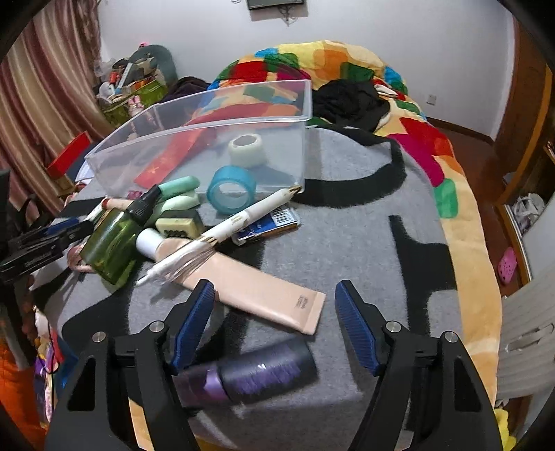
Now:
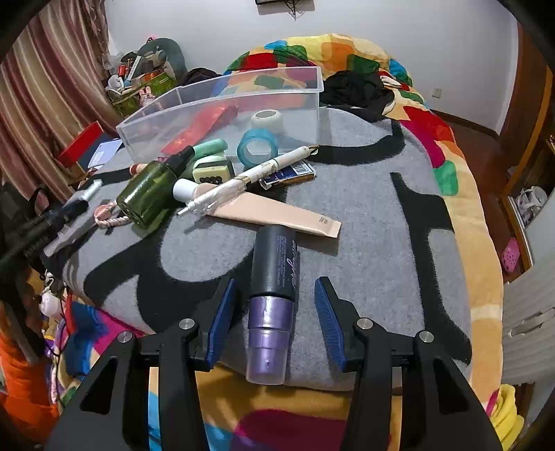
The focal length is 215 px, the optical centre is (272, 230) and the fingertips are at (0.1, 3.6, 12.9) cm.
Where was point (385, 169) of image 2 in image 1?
[382, 211]
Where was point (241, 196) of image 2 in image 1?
[209, 259]
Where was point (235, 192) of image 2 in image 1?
[200, 256]
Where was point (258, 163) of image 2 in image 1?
[231, 211]
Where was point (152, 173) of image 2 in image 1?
[114, 224]
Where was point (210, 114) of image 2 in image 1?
[187, 137]
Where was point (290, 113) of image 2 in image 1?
[273, 139]
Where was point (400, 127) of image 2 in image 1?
[400, 152]
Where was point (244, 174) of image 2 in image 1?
[210, 233]
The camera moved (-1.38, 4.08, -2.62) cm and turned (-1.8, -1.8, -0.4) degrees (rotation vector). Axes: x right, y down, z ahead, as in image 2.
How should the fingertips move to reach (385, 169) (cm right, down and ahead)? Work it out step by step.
In image 1: (382, 211)
Lens distortion: too large to triangulate
Depth ≈ 18.9 cm
Right of the camera ≈ 11.3 cm
Down from the camera ≈ -6.1 cm
Offset = (right, down, depth) − fingertips = (11.3, -6.1, 18.9) − (0.1, 3.6, 12.9) = (11.2, -9.7, 6.0) cm
Between the fingers? no
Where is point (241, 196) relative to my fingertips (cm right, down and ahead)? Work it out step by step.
In image 1: (209, 259)
Lens distortion: small
Corrected for the turn = (209, 259) rotated by (1.8, 1.8, 0.4) degrees = (216, 252)
Parallax in y = 252 − 196 = 56 px
Pixels from centre = 252 − 230 = 22 px
Depth = (focal length × move down − pixels from centre × move ahead) / parallax = (215 × 4.08 − 22 × (-2.62)) / 56 = (877.2 − (-57.64)) / 56 = 934.84 / 56 = 16.7 cm
Right of the camera = (x − centre x) × depth / focal length = (241 − 272) × 16.7 / 215 = -2.4 cm
Down from the camera = (y − centre y) × depth / focal length = (196 − 230) × 16.7 / 215 = -2.6 cm
Offset = (right, down, depth) − fingertips = (-2.4, -2.6, 16.7) − (0.1, 3.6, 12.9) = (-2.5, -6.2, 3.8) cm
Between the fingers? no
